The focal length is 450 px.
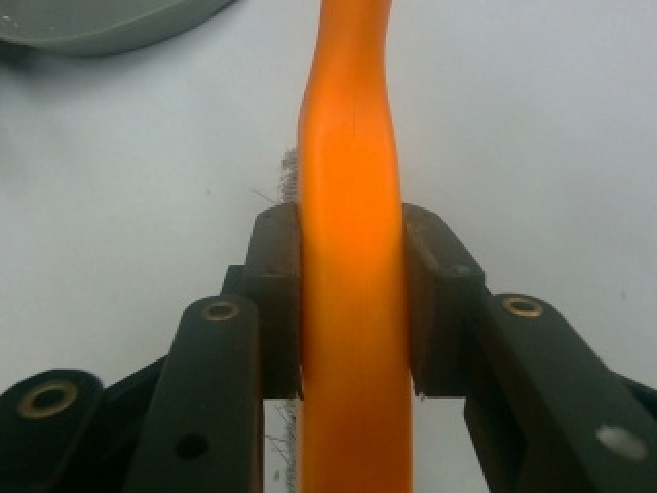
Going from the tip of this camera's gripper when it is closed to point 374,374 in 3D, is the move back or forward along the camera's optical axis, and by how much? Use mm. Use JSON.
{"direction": "back", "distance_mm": 26}

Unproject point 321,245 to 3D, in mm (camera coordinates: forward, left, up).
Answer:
(87, 2, 0)

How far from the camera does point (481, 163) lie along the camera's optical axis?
0.227 m

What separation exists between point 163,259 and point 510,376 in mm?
191

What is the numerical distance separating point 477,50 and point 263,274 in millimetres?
232

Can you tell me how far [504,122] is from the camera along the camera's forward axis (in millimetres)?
235

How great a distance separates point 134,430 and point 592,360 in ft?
0.220

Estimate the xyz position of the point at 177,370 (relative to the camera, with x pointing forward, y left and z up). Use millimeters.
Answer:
(60, 21, -17)

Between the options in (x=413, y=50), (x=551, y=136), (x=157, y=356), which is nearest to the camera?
(x=157, y=356)

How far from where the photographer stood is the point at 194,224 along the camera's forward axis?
22.7 centimetres

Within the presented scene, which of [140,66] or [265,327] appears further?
[140,66]

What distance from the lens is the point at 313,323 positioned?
0.289 feet

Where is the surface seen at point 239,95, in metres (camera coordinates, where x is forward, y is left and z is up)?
(0.257, 0.052, 0.088)

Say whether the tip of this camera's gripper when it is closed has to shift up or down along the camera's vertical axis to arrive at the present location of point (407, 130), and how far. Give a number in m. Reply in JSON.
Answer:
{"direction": "up", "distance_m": 0.070}

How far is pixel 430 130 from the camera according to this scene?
23.7 centimetres

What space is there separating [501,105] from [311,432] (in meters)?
0.211

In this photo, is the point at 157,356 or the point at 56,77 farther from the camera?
the point at 56,77

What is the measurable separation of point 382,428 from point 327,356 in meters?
0.017

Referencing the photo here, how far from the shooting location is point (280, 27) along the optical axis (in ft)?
0.902

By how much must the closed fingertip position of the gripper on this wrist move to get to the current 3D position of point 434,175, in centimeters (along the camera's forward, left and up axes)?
(11.3, -4.8, 4.4)

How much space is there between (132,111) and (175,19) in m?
0.062

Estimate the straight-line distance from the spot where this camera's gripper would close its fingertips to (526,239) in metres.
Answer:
0.131

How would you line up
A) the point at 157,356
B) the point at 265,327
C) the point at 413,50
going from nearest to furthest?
1. the point at 265,327
2. the point at 157,356
3. the point at 413,50

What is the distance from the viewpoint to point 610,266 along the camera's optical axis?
0.202 meters

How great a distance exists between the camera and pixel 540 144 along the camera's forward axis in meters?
0.228

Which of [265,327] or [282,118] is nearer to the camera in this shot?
[265,327]

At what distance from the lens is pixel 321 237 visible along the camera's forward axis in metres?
0.086
